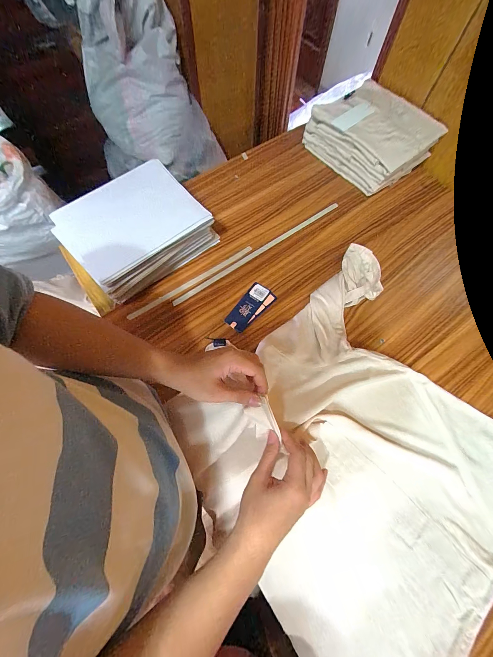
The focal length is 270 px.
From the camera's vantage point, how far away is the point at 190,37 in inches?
41.81

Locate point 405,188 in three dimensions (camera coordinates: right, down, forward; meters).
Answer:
(0.413, -0.364, 0.696)

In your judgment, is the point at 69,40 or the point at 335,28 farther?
the point at 335,28

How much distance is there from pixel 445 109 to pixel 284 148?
1.267 ft

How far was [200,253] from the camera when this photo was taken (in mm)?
614

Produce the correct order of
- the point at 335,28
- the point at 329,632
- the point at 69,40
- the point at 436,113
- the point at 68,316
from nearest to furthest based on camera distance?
the point at 68,316 < the point at 329,632 < the point at 436,113 < the point at 69,40 < the point at 335,28

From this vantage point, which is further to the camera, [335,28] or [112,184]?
[335,28]

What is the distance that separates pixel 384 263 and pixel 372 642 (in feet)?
2.15

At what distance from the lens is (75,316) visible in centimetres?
35.1

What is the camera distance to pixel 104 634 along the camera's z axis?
0.25 metres

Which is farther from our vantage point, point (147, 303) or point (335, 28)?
point (335, 28)

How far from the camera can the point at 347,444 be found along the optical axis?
47.8 centimetres

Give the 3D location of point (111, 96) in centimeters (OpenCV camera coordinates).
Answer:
(-53.0, -90.8, 105.0)

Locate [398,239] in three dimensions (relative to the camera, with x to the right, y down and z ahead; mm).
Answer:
(363, -213, 642)

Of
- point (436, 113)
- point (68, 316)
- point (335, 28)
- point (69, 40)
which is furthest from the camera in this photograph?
point (335, 28)

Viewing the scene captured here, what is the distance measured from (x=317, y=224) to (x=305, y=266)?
0.414ft

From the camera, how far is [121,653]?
0.826 feet

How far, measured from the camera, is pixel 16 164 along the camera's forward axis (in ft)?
2.92

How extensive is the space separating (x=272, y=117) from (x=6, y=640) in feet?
8.13

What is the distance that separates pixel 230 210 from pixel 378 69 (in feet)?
1.74

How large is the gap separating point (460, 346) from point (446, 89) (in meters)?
0.59

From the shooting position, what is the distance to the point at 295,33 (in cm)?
144.6

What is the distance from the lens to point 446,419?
491 millimetres
